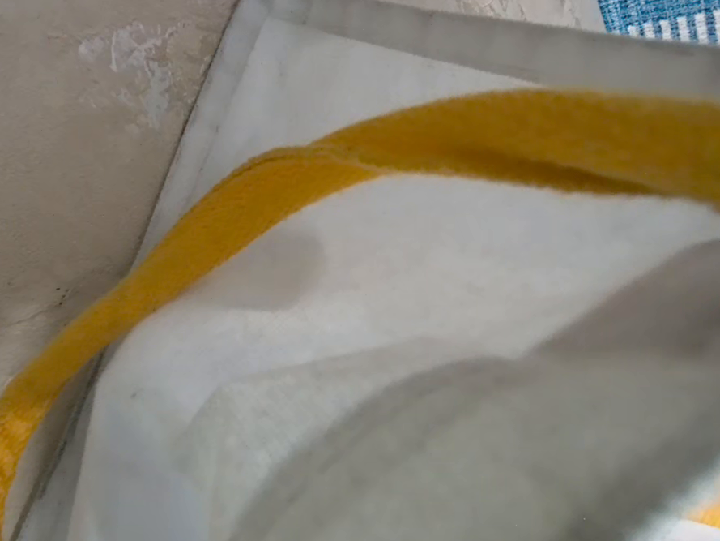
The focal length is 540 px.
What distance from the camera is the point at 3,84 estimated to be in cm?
15.6

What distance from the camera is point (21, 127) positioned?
6.41 inches

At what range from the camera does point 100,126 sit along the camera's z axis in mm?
186

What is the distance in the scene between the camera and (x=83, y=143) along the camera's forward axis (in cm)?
18.1

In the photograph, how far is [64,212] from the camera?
0.178 m

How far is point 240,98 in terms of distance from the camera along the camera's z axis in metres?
0.219

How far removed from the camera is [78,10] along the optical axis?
17.4 cm

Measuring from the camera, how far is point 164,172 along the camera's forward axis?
0.692 ft

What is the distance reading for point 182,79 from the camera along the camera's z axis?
21.2 cm
